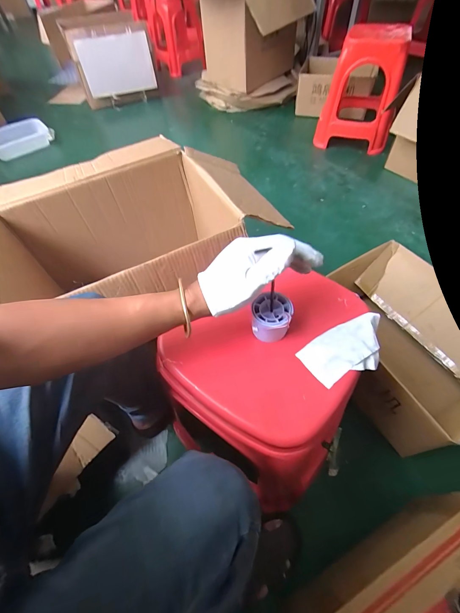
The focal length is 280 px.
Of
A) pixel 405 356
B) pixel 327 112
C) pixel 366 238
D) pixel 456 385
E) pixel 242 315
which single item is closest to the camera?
pixel 242 315

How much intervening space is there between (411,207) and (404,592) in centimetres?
124.3

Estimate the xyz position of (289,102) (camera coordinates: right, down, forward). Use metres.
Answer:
(0.367, -1.265, 1.743)

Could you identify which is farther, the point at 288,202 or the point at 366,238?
the point at 288,202

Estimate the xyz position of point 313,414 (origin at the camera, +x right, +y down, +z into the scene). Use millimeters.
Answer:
(102, 131, 342)

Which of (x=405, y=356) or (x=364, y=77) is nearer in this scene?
(x=405, y=356)

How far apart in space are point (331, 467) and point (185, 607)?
0.447m

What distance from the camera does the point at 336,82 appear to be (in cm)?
130.3

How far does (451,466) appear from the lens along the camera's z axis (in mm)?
651

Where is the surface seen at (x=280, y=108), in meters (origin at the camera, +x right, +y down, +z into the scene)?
(0.310, -1.214, 1.723)

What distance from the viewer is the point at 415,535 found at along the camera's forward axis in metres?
0.462

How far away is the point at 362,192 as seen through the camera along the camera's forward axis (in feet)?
4.057

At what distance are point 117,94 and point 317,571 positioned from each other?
2.682 metres

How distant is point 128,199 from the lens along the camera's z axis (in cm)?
77.9

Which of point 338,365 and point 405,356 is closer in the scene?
point 338,365

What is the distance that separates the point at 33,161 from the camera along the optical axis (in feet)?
5.508

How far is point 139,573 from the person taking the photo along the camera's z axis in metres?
0.242

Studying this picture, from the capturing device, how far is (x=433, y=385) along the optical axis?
716mm

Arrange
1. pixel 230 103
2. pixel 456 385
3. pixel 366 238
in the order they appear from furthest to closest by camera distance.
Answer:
pixel 230 103
pixel 366 238
pixel 456 385

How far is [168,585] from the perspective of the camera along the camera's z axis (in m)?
0.239

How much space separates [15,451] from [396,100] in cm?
168.3

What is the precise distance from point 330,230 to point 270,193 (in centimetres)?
37.4

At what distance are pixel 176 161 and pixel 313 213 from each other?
698 millimetres
